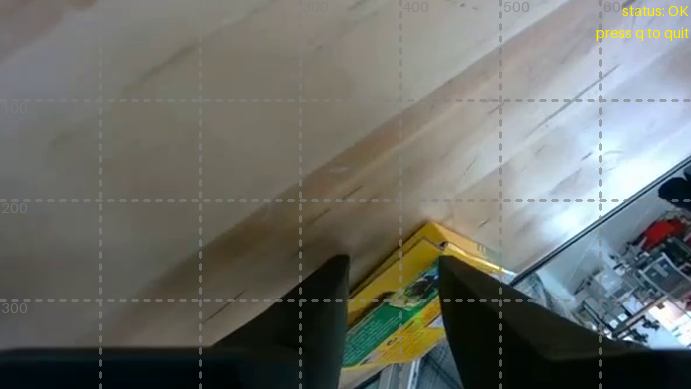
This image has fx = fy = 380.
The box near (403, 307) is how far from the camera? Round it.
14cm
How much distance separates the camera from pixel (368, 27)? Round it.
6cm
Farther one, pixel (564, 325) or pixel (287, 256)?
pixel (287, 256)
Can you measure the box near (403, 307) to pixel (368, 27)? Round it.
10cm
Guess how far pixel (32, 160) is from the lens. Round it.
5cm
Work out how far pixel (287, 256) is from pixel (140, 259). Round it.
4cm
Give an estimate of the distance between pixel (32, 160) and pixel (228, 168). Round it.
3cm
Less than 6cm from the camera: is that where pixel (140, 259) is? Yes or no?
no
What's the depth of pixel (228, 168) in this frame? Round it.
7cm
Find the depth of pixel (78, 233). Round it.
7cm
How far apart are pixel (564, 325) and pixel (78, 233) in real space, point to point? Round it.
9cm
